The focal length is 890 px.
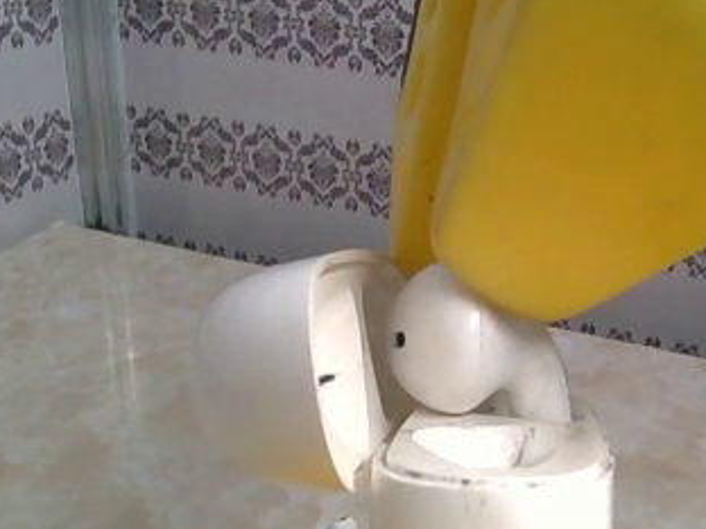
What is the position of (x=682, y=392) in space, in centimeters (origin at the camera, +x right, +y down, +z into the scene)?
(24.4, 9.5, 63.1)

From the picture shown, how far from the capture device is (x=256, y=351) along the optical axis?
0.248 feet

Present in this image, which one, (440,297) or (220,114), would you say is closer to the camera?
(440,297)

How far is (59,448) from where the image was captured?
0.574 metres

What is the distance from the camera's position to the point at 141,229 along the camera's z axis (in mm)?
975

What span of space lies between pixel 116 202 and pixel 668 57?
3.063ft

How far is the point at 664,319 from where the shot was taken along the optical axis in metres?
0.758

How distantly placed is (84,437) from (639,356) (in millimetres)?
406

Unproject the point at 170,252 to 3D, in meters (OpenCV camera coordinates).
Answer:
(-0.165, -0.011, 0.855)

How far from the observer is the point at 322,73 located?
0.819m

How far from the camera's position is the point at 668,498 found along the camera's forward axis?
520 mm

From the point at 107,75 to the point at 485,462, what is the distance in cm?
88.8

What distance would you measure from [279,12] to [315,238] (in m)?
0.213

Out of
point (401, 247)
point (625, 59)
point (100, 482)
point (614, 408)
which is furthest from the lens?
point (614, 408)

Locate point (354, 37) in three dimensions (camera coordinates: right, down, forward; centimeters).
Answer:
(0.3, -19.9, 79.3)

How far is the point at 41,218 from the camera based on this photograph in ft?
2.967

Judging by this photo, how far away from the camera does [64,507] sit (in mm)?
521

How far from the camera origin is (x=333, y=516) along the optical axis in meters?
0.510

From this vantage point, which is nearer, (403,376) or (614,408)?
(403,376)

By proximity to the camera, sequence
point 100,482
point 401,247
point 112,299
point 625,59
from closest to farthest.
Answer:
point 625,59
point 401,247
point 100,482
point 112,299

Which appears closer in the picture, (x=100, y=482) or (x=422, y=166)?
(x=422, y=166)
